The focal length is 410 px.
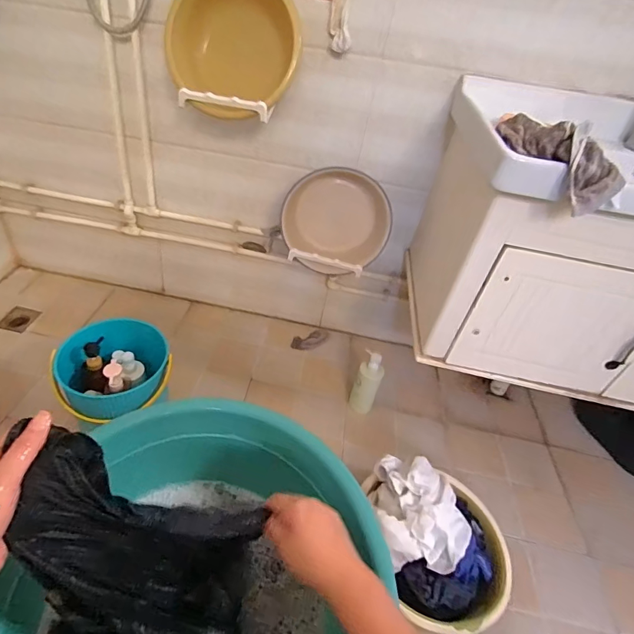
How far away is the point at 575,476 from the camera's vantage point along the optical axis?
1.355m

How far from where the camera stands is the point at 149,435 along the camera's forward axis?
571 millimetres

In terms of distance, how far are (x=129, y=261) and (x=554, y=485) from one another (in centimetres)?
162.2

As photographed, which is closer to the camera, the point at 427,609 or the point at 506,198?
the point at 506,198

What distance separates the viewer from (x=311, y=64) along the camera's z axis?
972 millimetres

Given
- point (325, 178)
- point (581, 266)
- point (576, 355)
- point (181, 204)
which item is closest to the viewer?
point (581, 266)

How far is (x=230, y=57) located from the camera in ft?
3.159

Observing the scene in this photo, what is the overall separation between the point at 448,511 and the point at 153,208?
3.731ft

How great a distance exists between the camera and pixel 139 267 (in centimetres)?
162.6

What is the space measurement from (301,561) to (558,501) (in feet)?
3.604

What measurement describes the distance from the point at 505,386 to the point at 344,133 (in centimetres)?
95.1

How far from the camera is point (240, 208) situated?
124.1 centimetres

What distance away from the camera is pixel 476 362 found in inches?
36.83

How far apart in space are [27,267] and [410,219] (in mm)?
1404

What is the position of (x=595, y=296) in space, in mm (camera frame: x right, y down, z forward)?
(504, -41, 803)

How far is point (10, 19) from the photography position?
0.944m

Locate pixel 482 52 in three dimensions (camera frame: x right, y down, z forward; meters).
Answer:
(0.371, -0.602, 0.930)

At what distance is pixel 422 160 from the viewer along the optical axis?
1.097 m

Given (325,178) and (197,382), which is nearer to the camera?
(325,178)

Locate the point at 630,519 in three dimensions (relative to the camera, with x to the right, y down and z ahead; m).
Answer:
(0.830, 0.534, 1.229)

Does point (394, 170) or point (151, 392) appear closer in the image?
point (151, 392)

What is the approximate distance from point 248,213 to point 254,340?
447 mm

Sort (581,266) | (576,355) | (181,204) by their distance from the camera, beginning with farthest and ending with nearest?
(181,204) → (576,355) → (581,266)
